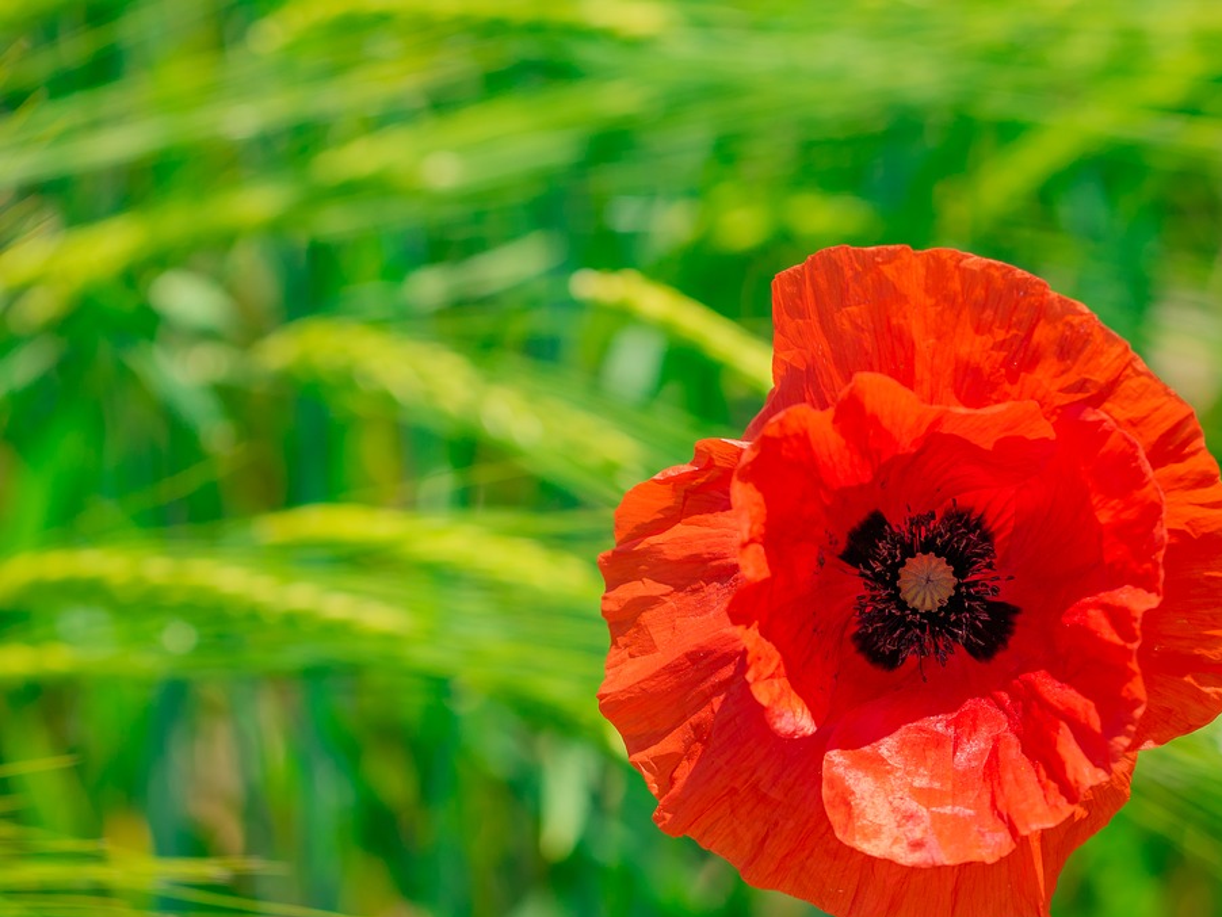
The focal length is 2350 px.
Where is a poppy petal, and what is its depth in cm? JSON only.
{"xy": [840, 868], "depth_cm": 25.2}
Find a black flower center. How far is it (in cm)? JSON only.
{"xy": [927, 588], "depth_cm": 26.6}
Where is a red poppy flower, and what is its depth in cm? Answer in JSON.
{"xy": [924, 595], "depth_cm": 26.6}
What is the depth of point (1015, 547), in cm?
27.1
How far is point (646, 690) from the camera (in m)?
0.251
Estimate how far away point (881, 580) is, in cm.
27.0
